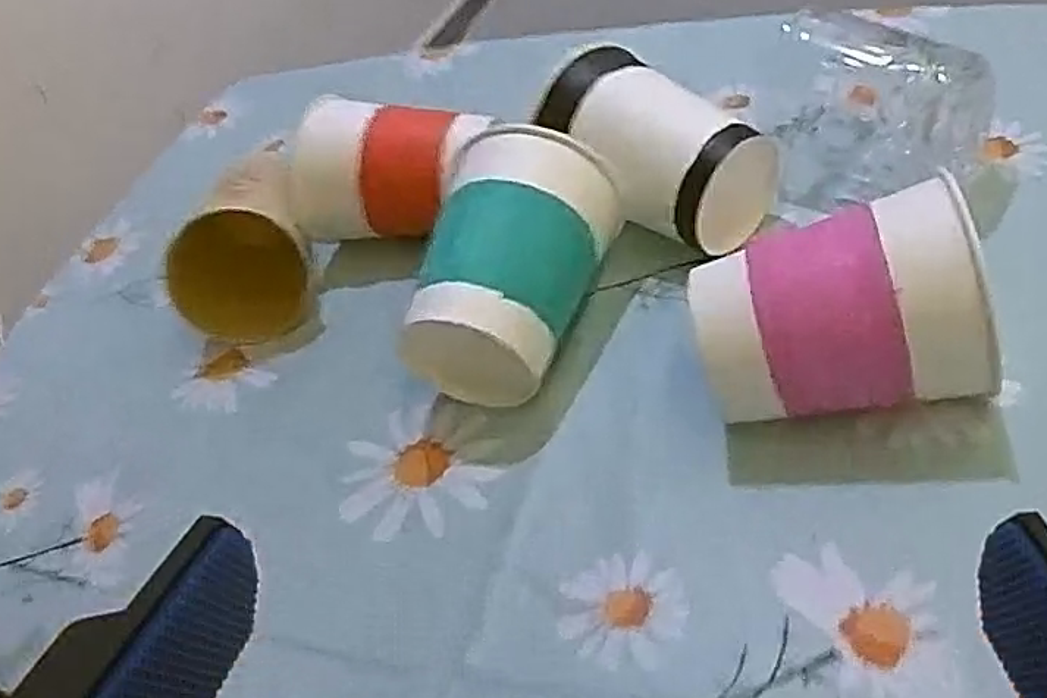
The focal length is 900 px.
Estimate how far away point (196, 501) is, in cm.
33.2
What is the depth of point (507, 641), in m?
0.260
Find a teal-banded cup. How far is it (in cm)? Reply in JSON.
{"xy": [527, 222], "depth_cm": 32.9}
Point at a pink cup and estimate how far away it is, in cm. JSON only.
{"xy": [861, 307], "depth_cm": 26.0}
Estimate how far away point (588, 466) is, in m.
0.307
